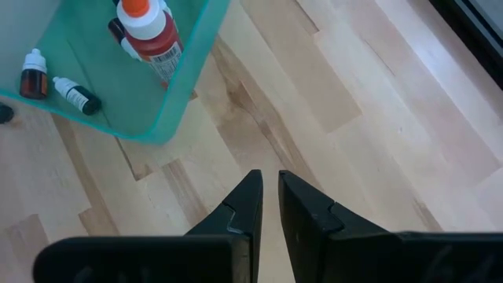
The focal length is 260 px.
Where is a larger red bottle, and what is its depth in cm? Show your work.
Position in the image: (152, 36)
Opposite edges: (135, 49), (173, 19)
Size in the image = sqrt((173 - 135)^2 + (49 - 19)^2) = 48 px
Physical size: about 3.3 cm
Depth = focal length * physical size / size in the image = 260 * 3.3 / 48 = 17.9 cm
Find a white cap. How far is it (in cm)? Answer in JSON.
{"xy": [34, 59], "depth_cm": 23.8}
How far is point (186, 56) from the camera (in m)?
0.197
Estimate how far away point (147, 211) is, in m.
0.229
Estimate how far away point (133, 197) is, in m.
0.231
